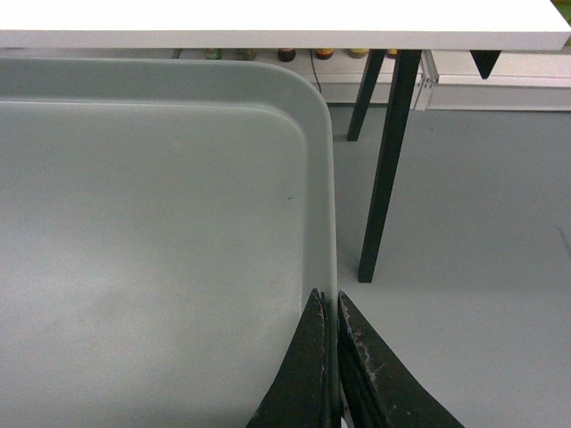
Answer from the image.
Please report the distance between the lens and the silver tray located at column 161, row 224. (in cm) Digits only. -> 12.4
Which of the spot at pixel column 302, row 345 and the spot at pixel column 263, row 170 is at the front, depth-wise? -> spot at pixel column 302, row 345
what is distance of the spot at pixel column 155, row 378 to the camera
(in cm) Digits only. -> 9.8
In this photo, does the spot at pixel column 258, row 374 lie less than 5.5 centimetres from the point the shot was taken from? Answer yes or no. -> no
